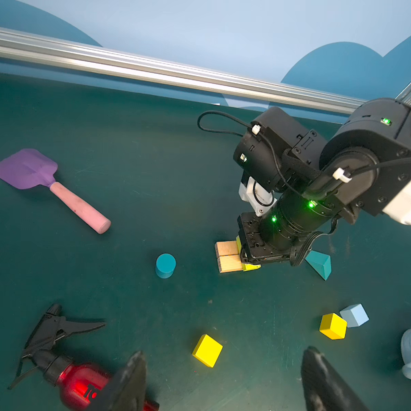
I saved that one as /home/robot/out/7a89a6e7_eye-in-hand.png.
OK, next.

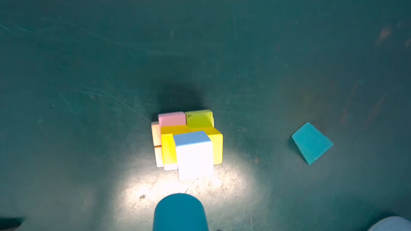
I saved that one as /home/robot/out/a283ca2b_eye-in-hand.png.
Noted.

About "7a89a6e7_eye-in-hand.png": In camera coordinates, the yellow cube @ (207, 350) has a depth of 33 centimeters.
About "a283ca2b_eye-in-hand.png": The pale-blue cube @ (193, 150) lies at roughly 17 centimeters from the camera.
